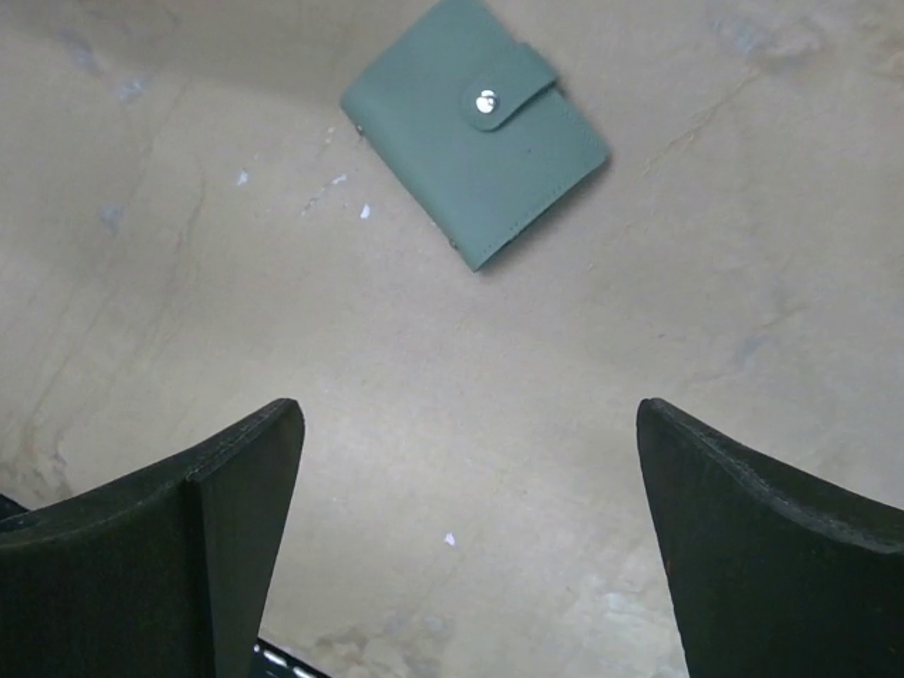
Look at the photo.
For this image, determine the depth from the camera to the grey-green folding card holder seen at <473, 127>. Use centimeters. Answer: 27.3
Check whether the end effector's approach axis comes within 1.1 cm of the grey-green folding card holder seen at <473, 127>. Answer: no
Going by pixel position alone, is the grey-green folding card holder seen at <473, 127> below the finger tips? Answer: no
